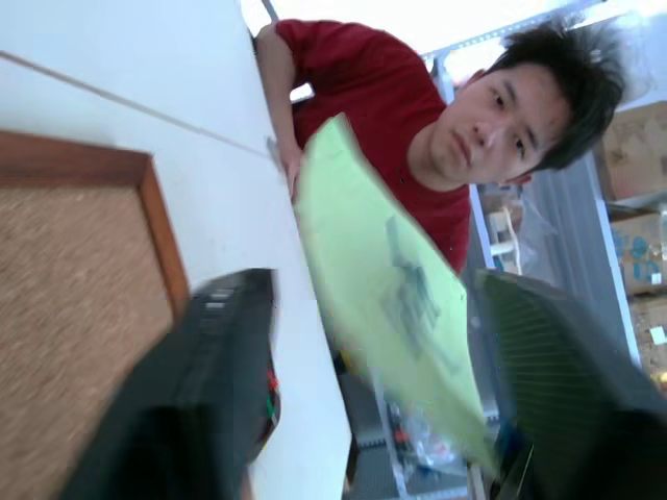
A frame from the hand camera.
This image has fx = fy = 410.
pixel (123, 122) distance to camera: 0.21 metres
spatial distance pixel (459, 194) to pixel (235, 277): 0.82 metres
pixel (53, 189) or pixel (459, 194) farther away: pixel (459, 194)
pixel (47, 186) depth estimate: 0.14 metres
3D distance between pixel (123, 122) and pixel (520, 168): 0.65 metres
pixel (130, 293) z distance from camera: 0.18 metres
